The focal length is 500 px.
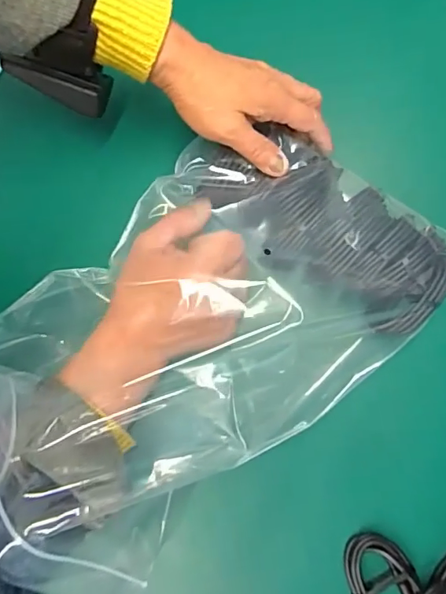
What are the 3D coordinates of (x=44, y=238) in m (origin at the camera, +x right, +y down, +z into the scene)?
(-0.143, -0.052, 0.423)

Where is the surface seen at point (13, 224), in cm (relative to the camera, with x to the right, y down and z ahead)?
(-16.7, -6.3, 42.4)

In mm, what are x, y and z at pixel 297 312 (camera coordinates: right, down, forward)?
(56, 8, 355)

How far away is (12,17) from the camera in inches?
11.00

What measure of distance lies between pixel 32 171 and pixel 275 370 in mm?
257

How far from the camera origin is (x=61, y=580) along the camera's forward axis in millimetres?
253

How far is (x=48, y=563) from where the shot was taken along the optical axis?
25.3cm

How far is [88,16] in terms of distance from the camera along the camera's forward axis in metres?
0.293

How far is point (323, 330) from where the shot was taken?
0.359 metres

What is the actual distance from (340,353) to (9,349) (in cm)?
22.3

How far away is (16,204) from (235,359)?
224 millimetres

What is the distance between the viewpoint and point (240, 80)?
1.077 ft

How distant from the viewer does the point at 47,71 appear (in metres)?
0.341

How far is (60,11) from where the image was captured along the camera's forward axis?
11.18 inches

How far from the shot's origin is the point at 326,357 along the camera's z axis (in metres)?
0.360

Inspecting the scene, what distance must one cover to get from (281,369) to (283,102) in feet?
0.626
